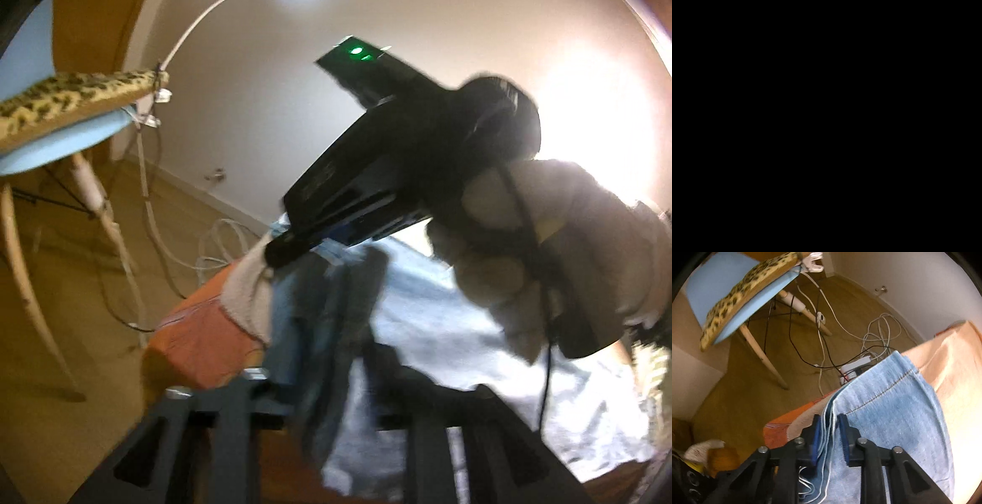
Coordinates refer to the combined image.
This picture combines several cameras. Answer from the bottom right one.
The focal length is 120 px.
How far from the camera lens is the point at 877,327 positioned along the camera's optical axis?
50.0 cm

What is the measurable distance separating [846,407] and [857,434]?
0.116ft

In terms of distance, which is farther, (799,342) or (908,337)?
(799,342)

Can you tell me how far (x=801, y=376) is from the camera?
1.842 ft

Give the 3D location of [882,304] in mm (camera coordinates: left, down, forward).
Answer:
(-309, -456, 516)

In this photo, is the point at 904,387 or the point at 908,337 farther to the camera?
the point at 908,337

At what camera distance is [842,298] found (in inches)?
23.98

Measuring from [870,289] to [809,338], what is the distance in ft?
1.746

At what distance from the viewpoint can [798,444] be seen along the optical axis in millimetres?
69

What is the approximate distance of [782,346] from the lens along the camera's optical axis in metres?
0.646

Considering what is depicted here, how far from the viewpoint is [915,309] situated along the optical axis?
1.264 feet

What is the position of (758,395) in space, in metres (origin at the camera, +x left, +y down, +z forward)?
(0.384, 0.058, 0.589)

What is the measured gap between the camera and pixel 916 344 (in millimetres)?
419

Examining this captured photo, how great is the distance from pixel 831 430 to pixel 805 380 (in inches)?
18.15

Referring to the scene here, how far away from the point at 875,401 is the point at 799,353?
558 mm

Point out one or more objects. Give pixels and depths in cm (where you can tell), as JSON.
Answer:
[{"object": "mustard floor", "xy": [736, 399]}, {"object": "peach blanket", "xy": [953, 371]}, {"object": "light blue jeans", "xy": [889, 407], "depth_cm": 10.8}, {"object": "leopard-print cushion", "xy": [749, 288]}, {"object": "orange bed", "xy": [958, 360]}, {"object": "chair", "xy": [720, 279]}]

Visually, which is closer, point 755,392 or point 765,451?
point 765,451

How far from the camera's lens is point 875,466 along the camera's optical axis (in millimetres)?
49
